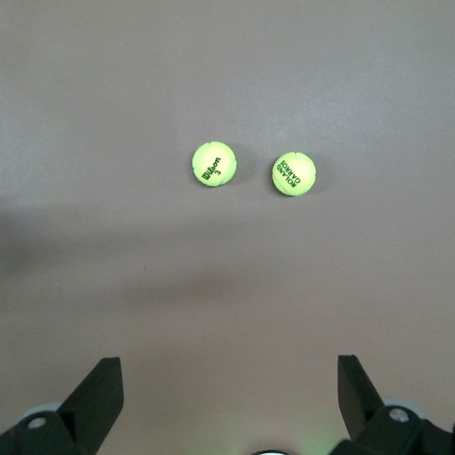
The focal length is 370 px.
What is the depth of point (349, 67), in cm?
58.4
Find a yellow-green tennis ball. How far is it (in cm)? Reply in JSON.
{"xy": [215, 163], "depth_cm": 54.8}
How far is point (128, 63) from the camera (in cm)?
58.1
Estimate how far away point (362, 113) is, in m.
0.596
